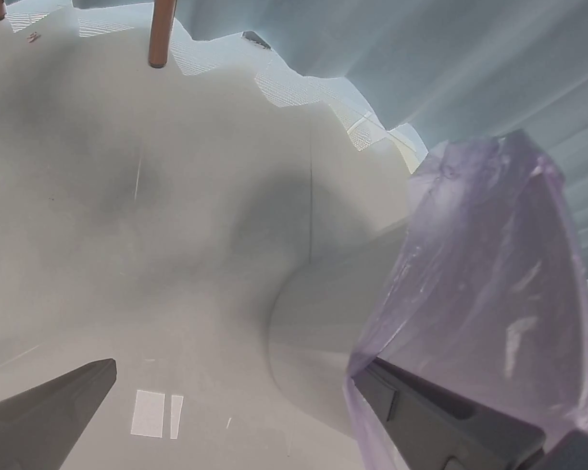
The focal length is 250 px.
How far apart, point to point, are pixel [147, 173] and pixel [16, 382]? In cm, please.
24.9 centimeters
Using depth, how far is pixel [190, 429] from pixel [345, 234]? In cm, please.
30.4 centimeters
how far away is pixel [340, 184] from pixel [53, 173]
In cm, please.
38.1 centimeters
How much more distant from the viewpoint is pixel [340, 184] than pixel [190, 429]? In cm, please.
20.9 centimeters
